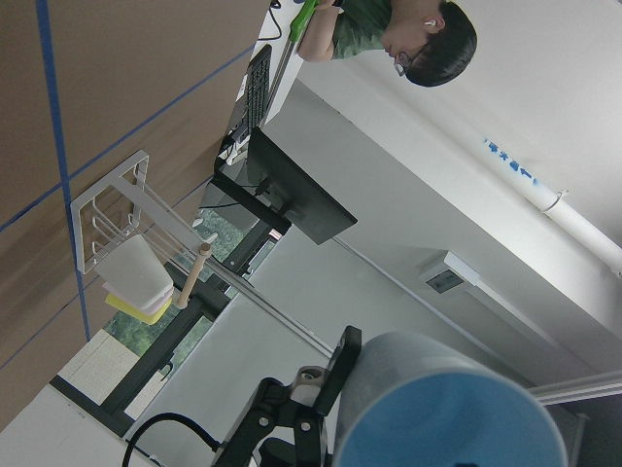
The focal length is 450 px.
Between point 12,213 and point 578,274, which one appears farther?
point 578,274

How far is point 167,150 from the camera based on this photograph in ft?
2.350

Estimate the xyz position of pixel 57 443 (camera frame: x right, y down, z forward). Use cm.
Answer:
(-82.1, 67.0, 145.6)

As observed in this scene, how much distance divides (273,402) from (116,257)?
0.475 meters

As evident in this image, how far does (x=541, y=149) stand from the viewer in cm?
217.2

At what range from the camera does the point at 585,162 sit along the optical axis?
6.971ft

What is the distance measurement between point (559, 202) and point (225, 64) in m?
2.065

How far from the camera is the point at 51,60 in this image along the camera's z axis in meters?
0.377

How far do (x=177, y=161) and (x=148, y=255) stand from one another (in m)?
0.187

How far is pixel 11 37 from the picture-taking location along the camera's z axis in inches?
12.79

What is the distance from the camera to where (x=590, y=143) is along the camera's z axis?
6.734 feet

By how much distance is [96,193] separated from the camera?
1.859 ft

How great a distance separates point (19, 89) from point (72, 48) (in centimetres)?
6.4

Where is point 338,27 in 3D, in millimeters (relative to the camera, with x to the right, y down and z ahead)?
(81, -618, 1340)

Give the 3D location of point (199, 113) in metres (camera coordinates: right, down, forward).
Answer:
(-0.189, -0.208, 0.766)

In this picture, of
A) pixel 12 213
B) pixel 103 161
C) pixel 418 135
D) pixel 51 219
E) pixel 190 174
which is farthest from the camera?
pixel 418 135

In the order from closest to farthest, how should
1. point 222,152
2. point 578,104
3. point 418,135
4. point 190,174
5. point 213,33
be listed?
point 213,33 → point 190,174 → point 222,152 → point 578,104 → point 418,135

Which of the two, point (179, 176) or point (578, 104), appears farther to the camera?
point (578, 104)

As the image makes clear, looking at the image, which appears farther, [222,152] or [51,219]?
[222,152]

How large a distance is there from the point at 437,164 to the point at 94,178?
1999 millimetres

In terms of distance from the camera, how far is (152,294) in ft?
2.232

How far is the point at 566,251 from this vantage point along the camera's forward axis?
2393 mm

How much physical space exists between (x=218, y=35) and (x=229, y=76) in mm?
140
